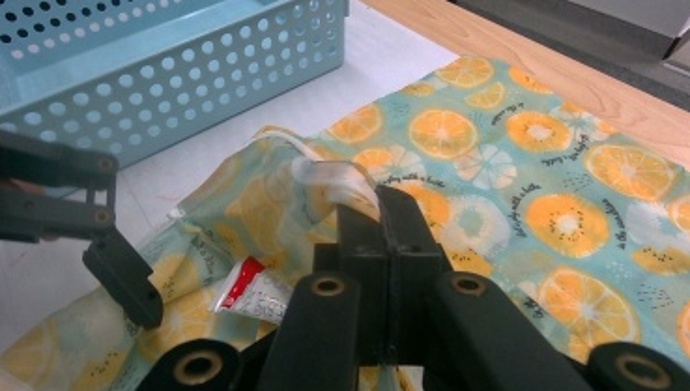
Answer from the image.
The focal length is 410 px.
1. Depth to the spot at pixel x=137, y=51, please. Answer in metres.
0.410 m.
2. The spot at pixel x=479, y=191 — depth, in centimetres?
27.2 cm.
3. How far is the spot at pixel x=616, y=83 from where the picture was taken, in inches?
14.5 in.
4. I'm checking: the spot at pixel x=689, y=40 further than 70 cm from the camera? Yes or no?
Yes.
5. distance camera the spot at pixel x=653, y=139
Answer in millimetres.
323 mm.
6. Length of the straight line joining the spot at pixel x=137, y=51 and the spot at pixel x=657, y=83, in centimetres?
148.3 cm.
